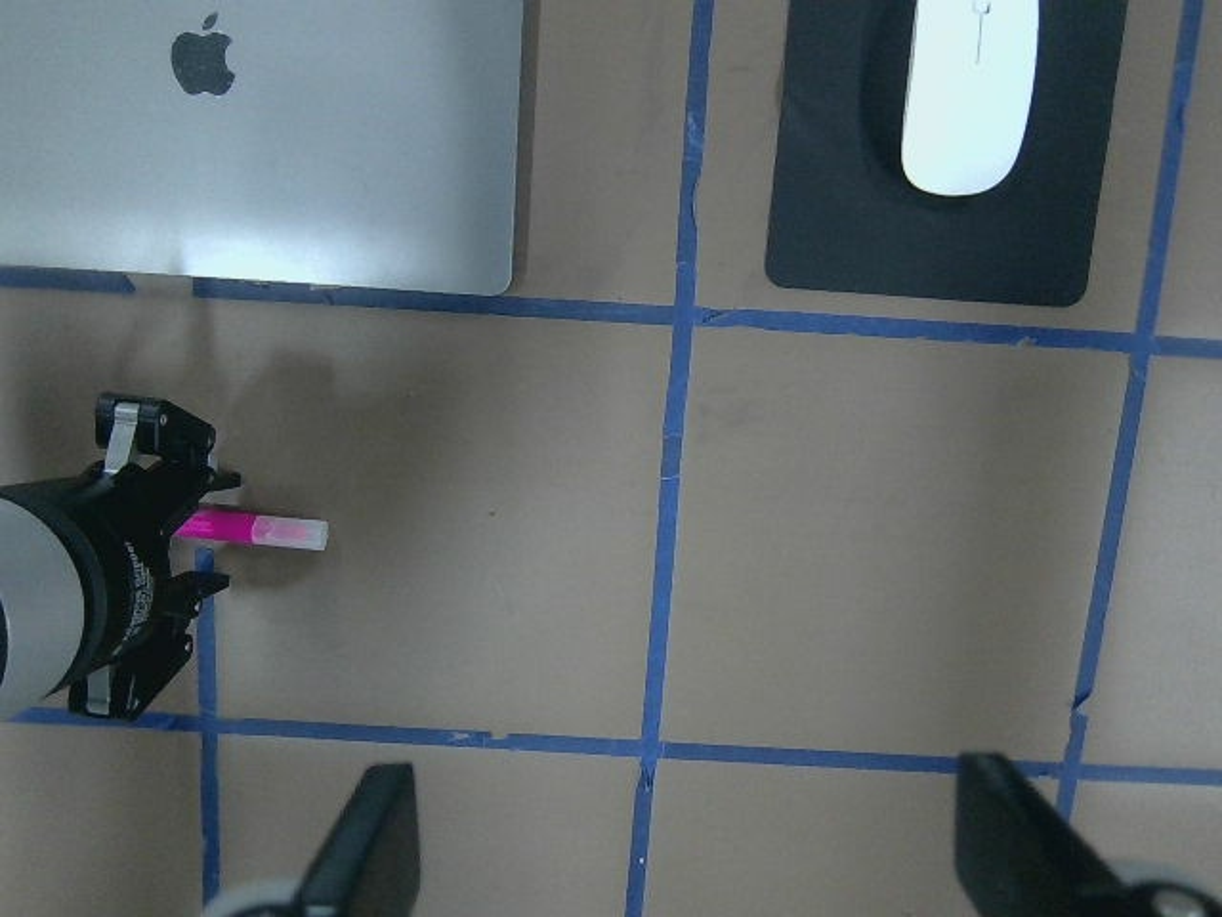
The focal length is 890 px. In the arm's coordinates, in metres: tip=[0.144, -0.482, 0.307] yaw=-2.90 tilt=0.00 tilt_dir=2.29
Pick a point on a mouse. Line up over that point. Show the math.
Mouse: at (974, 46)
Spot straight below the gripper: (638, 500)
Offset right in the picture ≈ 0.160 m
Offset up in the picture ≈ 0.216 m
Picture right, in the arm's axes = (cos(yaw), sin(yaw)) = (cos(-2.90), sin(-2.90)) = (-0.971, -0.239)
Picture up, in the arm's axes = (-sin(yaw), cos(yaw)) = (0.239, -0.971)
Move = offset right × picture right + offset up × picture up = 0.160 × (-0.971, -0.239) + 0.216 × (0.239, -0.971) = (-0.104, -0.248) m
Goal = tip + move = (0.144, -0.482) + (-0.104, -0.248) = (0.040, -0.730) m
Distance to move = √((-0.104)² + (-0.248)²) = 0.269 m
Lined up before moving (within 0.02 m)? 0.269 ≥ 0.02, so no
